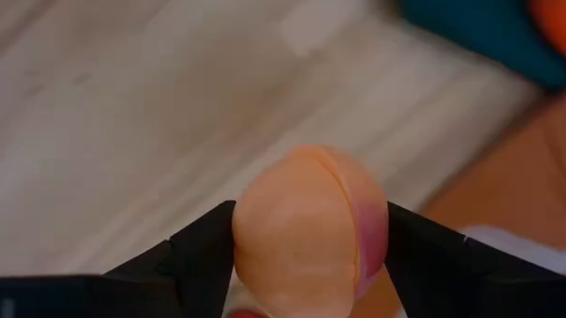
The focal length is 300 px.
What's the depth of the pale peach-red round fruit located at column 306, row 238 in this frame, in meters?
I'd say 0.08 meters.

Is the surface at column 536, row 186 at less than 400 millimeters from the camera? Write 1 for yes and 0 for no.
1

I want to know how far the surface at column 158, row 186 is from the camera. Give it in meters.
It's roughly 0.17 meters from the lens.

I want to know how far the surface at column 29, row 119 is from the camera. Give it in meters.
0.15 meters from the camera.

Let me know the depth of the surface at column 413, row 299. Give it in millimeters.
Depth: 81 millimeters.

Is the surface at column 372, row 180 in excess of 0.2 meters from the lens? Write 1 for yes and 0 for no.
0

